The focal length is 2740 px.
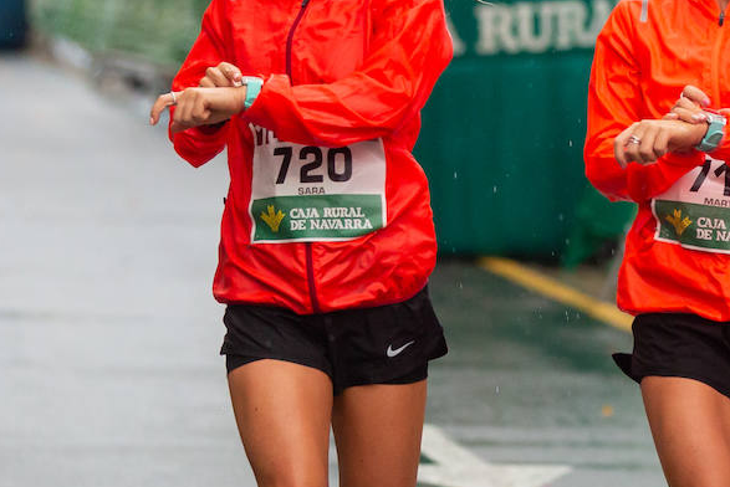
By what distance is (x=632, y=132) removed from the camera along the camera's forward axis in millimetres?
5264

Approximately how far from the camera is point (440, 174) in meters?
16.2

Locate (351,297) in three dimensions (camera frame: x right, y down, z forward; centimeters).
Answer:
(-3, 11, 555)

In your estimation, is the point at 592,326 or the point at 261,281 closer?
the point at 261,281

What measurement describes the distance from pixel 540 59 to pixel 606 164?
10.6m

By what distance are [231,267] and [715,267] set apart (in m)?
0.99

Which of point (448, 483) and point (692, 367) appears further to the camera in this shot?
point (448, 483)

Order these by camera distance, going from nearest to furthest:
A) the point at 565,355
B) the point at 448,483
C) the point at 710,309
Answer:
the point at 710,309, the point at 448,483, the point at 565,355

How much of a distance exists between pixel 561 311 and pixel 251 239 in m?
8.63

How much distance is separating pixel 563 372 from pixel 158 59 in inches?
564

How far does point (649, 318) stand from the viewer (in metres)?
5.57

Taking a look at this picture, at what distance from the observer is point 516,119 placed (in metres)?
16.1

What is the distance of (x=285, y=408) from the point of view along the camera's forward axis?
18.1 ft

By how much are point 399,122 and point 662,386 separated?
75cm

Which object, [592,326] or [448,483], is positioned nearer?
[448,483]

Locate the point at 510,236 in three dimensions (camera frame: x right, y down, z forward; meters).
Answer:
(0.86, -0.04, 16.25)

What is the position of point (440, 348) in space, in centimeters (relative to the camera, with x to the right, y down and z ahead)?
(16, 22, 580)

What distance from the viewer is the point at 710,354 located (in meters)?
5.51

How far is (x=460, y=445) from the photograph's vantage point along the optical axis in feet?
33.9

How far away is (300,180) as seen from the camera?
5566 millimetres

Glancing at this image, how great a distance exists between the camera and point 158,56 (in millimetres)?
26068

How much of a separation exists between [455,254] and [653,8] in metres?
10.8

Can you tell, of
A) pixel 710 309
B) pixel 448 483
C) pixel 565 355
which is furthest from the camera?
pixel 565 355
